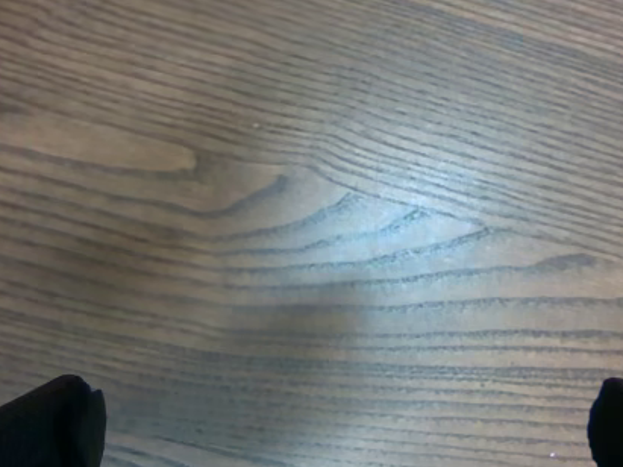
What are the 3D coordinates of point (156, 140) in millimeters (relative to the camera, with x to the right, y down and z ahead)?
(-65, -39, 210)

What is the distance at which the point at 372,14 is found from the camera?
217 mm

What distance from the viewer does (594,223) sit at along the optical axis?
22.4 centimetres

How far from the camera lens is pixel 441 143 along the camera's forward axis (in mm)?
219

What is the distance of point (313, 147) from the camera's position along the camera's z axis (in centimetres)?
21.5

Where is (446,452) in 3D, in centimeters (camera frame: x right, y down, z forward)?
(6.1, 9.9, 21.9)

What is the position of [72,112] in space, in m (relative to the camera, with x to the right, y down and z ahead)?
(-0.099, -0.050, 0.207)

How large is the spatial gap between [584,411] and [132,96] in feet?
0.812

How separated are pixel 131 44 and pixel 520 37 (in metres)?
0.173

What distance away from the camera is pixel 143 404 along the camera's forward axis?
8.23 inches

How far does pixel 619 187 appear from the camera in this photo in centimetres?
22.5

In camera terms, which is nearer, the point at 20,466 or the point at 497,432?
the point at 20,466

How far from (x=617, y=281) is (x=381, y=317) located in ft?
0.377

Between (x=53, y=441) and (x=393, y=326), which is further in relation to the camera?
(x=393, y=326)

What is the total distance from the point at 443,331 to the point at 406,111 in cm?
10.0

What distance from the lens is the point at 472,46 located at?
0.220m

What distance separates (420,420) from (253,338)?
0.083 meters

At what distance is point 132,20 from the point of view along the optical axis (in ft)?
0.686

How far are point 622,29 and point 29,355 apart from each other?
302 mm

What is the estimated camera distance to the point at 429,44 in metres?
0.219

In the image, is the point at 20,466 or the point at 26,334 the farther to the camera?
the point at 26,334
